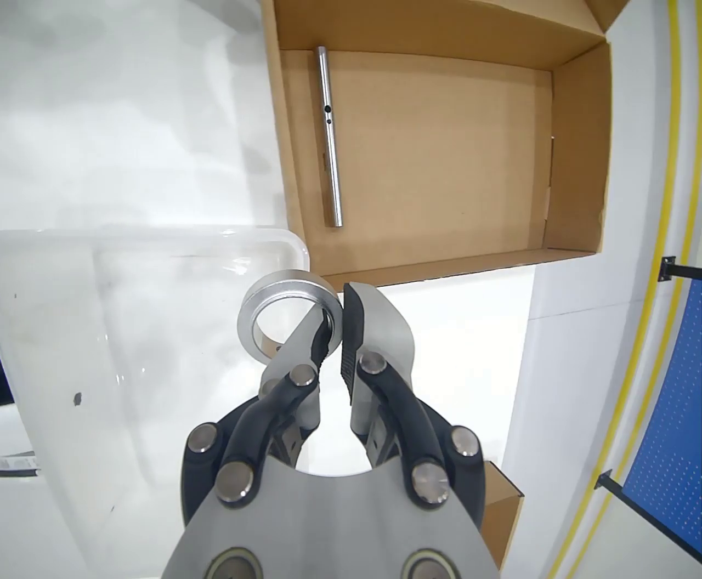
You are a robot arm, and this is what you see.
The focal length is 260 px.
The distance separating pixel 300,97 and the rod at 330,137 is roughly 1.8 inches.
The distance separating pixel 85,127 and pixel 177,43 is roughly 4.2 inches.
The distance separating pixel 604,350 and pixel 480,330 is roughly 64.4 inches.
The distance separating pixel 405,453 and pixel 577,518 is roughly 117.1 inches.
The rod at 330,137 appears at a camera distance of 9.3 inches.
